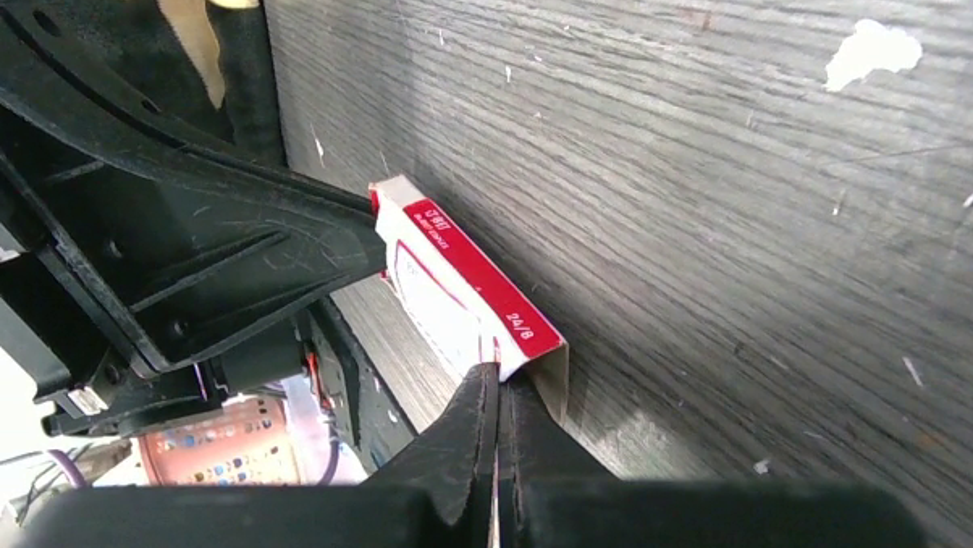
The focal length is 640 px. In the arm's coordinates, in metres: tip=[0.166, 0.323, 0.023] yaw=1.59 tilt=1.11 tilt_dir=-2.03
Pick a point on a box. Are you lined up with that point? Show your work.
Box: pixel (464, 306)
Spot straight below the gripper: (554, 364)
Offset right in the picture ≈ -0.014 m
Offset up in the picture ≈ 0.014 m
Picture right, in the arm's axes = (cos(yaw), sin(yaw)) = (cos(1.59), sin(1.59)) = (-0.019, 1.000)
Picture up, in the arm's axes = (-sin(yaw), cos(yaw)) = (-1.000, -0.019)
Move = offset right · picture right + offset up · picture up = -0.014 · (-0.019, 1.000) + 0.014 · (-1.000, -0.019) = (-0.014, -0.014) m
Goal = tip + move = (0.166, 0.323) + (-0.014, -0.014) = (0.152, 0.309) m
Length of the move = √((-0.014)² + (-0.014)²) = 0.01980 m
Lined up (within 0.02 m)? 0.01980 < 0.02, so yes
